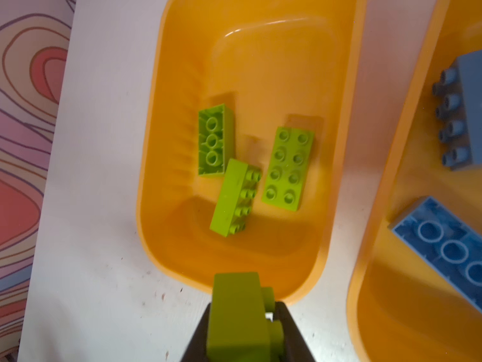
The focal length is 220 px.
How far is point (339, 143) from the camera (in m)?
0.126
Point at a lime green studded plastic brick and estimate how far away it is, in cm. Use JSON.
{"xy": [287, 171], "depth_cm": 18.3}
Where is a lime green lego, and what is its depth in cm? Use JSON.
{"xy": [242, 175], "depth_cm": 18.7}
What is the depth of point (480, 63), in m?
0.126
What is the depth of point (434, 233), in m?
0.142
